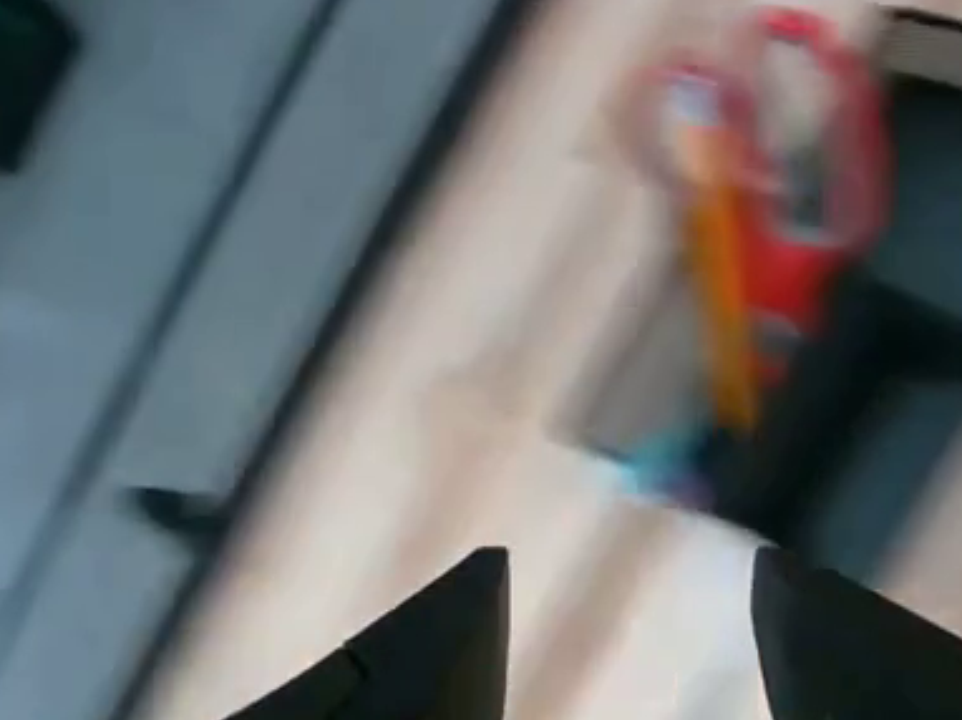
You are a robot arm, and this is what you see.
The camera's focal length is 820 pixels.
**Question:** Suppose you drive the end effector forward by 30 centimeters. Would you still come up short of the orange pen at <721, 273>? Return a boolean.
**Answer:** False

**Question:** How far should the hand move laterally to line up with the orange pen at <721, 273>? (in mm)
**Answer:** right: 41

